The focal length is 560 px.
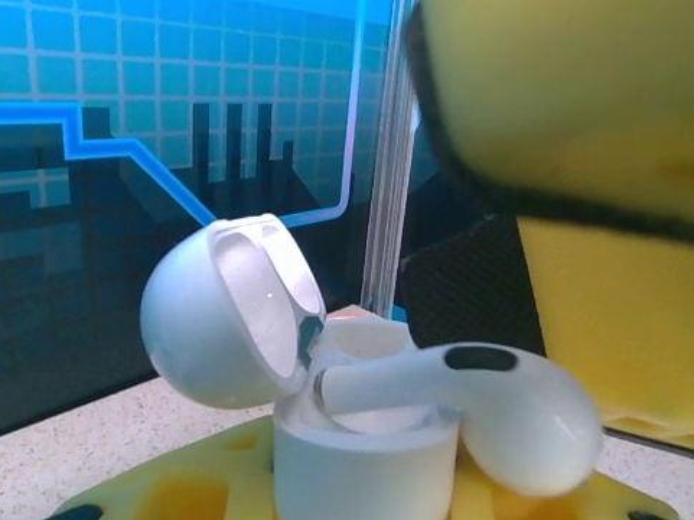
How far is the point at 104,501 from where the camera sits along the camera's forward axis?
6.5 centimetres

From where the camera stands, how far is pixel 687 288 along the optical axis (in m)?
0.082

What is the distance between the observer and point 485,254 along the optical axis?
0.287 ft

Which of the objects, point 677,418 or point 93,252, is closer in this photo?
point 677,418

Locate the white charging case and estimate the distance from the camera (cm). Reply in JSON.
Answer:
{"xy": [364, 474], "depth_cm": 5.6}

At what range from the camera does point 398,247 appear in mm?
847

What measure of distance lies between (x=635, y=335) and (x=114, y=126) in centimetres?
52.7

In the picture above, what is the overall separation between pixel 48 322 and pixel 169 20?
30.6cm

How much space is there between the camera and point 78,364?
56.2 centimetres

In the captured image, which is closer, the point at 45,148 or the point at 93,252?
the point at 45,148

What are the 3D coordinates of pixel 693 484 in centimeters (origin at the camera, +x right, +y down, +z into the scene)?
(32.9, 21.3, 53.0)

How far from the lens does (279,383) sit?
0.064 meters

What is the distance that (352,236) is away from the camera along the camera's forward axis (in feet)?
2.711

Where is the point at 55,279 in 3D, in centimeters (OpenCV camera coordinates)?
(-26.9, 1.8, 52.0)

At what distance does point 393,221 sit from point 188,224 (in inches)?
12.94

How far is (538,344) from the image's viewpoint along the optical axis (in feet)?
0.276

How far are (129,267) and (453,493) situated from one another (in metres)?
0.560

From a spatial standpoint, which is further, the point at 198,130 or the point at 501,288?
the point at 198,130
